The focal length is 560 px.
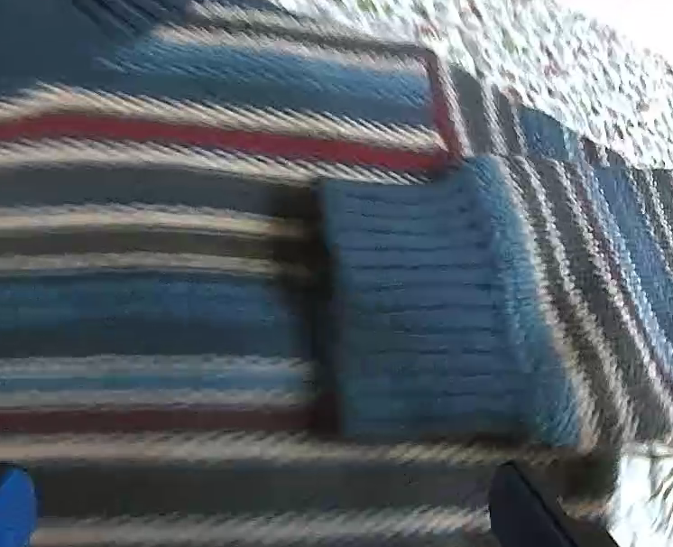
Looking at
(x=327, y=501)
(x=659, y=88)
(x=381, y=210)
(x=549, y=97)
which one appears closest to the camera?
(x=327, y=501)

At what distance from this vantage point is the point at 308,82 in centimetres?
21.3

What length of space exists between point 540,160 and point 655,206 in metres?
0.103

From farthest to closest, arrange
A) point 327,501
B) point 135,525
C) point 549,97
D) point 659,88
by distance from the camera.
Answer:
1. point 659,88
2. point 549,97
3. point 327,501
4. point 135,525

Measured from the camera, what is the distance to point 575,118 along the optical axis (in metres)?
0.314

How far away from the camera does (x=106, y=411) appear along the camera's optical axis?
0.137 metres

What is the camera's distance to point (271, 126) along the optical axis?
196 mm

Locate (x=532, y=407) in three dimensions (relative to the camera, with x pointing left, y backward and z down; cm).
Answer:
(-7.6, -19.9, 4.9)

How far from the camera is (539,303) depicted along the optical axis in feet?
0.717

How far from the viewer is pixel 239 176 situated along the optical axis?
18.2cm

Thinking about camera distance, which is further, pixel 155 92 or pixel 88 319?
pixel 155 92

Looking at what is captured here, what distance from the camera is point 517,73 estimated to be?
0.992 feet

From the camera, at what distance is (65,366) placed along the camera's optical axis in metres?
0.136

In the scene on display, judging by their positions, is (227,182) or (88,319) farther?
(227,182)

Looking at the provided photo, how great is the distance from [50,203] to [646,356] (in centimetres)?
26.0

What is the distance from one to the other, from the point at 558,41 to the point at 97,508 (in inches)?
15.09

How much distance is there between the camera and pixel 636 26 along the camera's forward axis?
0.430 m

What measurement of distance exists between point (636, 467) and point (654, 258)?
113mm

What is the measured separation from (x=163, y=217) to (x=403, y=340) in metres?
0.088

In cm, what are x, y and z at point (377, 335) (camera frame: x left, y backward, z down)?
(-1.4, -18.1, 2.0)

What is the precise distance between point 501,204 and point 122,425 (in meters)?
0.173

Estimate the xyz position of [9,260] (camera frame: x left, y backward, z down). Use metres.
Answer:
(0.092, -0.139, -0.005)

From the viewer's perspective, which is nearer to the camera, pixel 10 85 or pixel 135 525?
pixel 135 525
